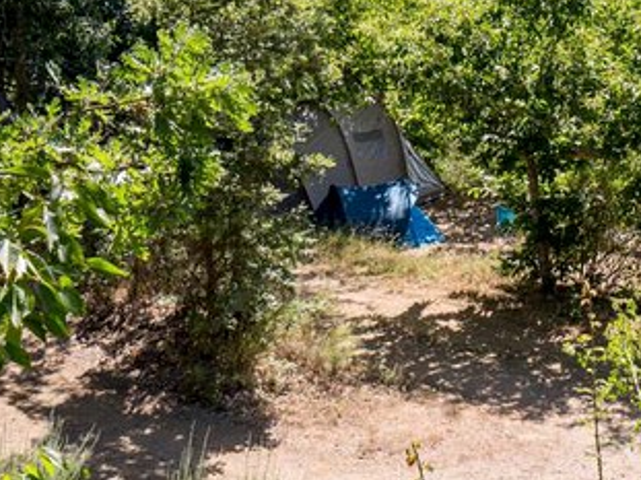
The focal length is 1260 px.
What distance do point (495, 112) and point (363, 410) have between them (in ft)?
12.2

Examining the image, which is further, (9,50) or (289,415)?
(9,50)

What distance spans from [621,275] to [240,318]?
4.49 m

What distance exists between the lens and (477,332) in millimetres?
12550

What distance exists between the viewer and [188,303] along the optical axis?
10.9 m

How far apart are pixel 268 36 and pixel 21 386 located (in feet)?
11.6

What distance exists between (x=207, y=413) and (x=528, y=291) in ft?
14.7

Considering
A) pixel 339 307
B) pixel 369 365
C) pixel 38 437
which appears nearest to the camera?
pixel 38 437

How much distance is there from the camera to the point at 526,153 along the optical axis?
1250 centimetres

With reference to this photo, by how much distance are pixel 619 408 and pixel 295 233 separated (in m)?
3.13

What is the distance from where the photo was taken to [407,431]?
10083mm

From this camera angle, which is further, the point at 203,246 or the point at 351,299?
the point at 351,299

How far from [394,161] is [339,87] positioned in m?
6.38

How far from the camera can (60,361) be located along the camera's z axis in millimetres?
11341

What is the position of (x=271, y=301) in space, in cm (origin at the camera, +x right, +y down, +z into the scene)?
(-41, 52, 1066)

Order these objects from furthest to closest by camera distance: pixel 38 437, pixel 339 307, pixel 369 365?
pixel 339 307
pixel 369 365
pixel 38 437

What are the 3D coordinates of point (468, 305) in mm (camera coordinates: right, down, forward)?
(1591, 706, 13434)

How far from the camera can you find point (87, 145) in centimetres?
275

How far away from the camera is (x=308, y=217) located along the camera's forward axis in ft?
39.3

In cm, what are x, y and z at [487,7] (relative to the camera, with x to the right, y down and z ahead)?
(171, -239, 1274)

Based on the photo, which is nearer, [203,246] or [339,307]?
[203,246]

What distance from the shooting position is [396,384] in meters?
11.1

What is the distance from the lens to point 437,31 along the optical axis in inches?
505
